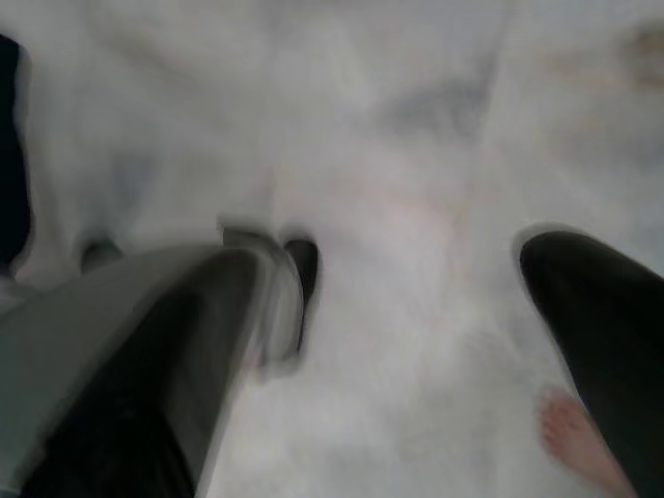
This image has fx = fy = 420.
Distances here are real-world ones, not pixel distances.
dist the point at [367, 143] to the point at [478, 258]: 0.232 metres
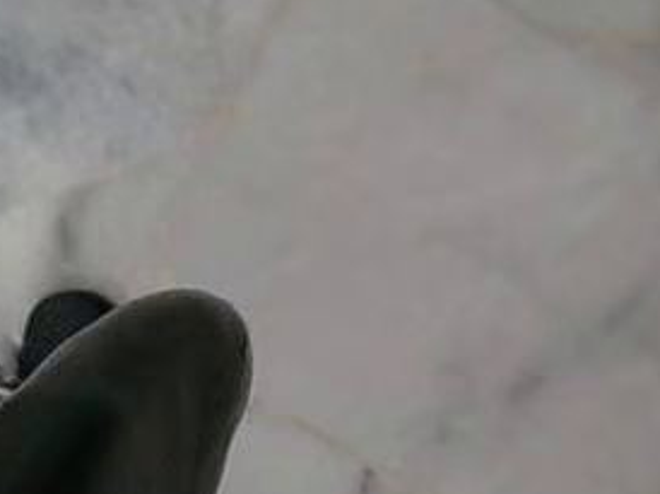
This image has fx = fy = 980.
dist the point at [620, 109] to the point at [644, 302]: 0.130 metres
